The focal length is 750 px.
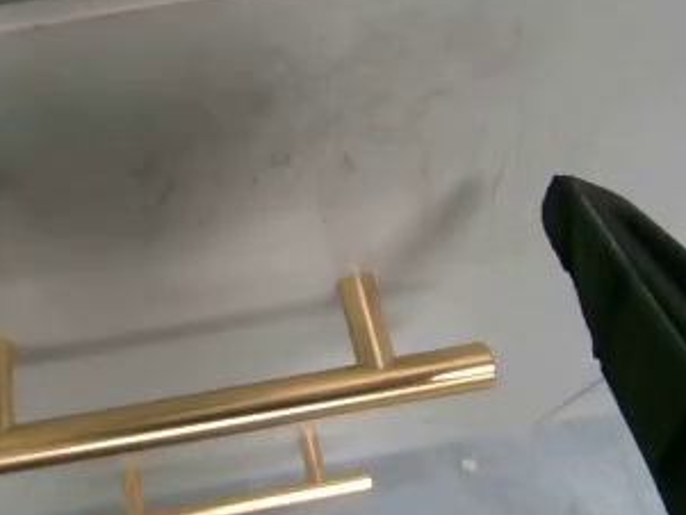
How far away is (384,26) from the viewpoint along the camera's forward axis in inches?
5.48

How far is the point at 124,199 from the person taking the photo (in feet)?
0.548

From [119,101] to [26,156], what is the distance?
0.024 metres

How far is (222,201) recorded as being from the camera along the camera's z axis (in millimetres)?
175

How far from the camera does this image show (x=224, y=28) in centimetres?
13.2

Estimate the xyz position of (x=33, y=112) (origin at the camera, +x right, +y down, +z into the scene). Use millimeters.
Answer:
(-60, -28, 137)

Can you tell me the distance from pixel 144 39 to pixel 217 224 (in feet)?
0.202

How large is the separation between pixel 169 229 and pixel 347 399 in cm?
6.3

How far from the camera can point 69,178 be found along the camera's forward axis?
6.18 inches

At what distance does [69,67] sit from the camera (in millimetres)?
130

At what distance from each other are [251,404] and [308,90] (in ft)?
0.277

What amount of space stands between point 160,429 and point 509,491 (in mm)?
497

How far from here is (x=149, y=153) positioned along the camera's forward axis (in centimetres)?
15.6

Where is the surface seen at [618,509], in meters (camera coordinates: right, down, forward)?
(0.207, 0.193, 0.632)

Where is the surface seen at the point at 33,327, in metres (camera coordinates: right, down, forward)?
(-0.088, 0.020, 0.201)

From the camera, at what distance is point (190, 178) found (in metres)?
0.166

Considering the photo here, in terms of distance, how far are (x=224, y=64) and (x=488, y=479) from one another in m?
0.556

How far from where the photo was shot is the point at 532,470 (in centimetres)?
64.1
